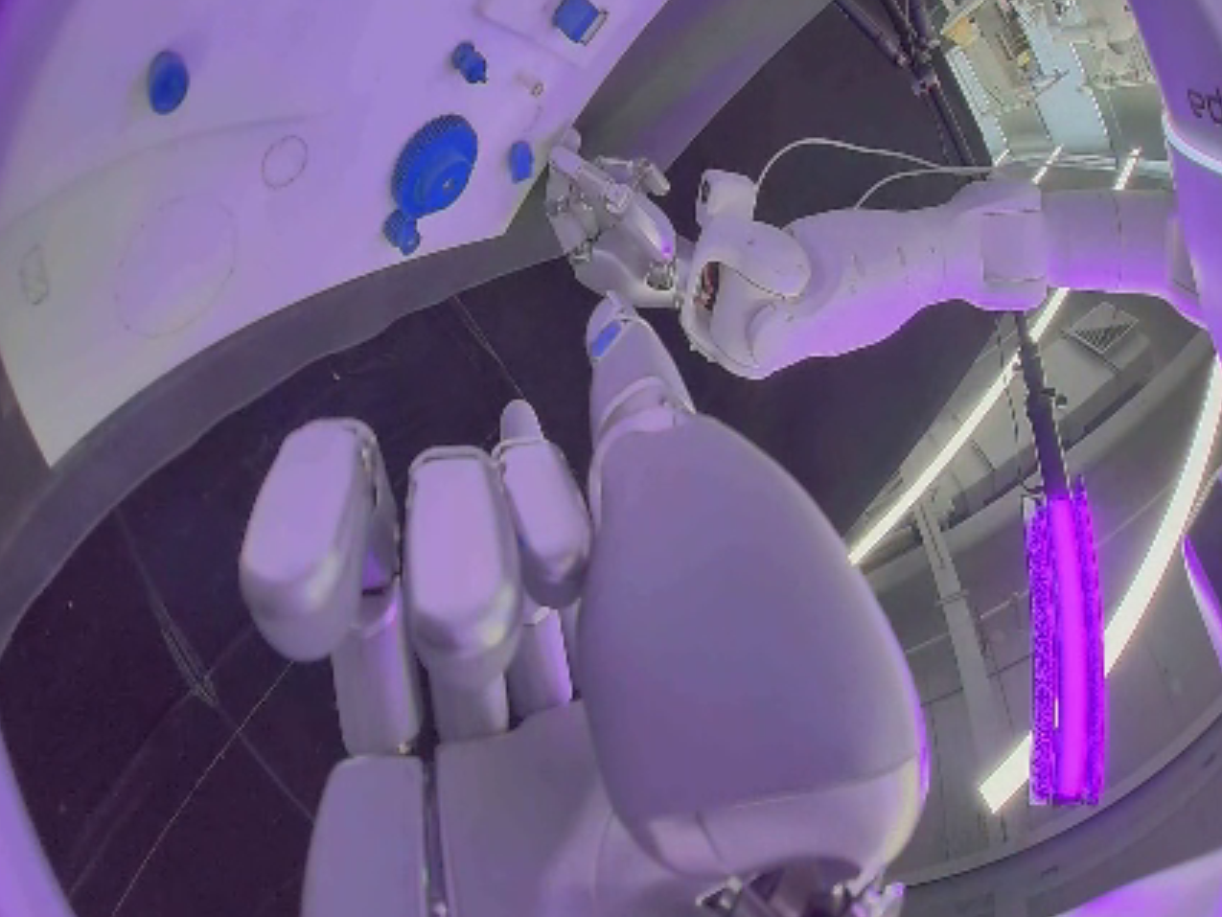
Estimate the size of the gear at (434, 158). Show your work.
Actual size ≈ 4.9 cm
Endpoints: (434, 122), (434, 214)
Size in the image = 214 − 122 = 92 px
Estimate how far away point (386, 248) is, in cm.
23.2
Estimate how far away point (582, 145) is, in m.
0.357
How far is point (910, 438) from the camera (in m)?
1.161
